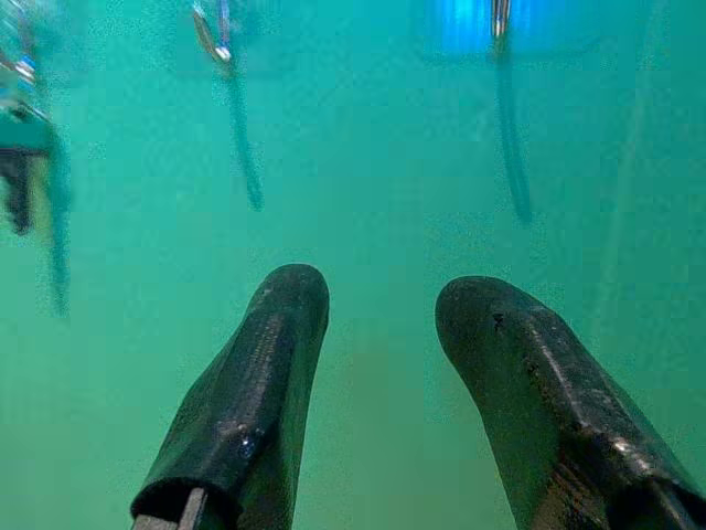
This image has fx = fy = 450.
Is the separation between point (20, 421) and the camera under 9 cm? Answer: nope
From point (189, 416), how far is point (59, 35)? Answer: 19 cm
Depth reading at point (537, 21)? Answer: 13 cm
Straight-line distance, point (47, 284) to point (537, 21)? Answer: 22 cm
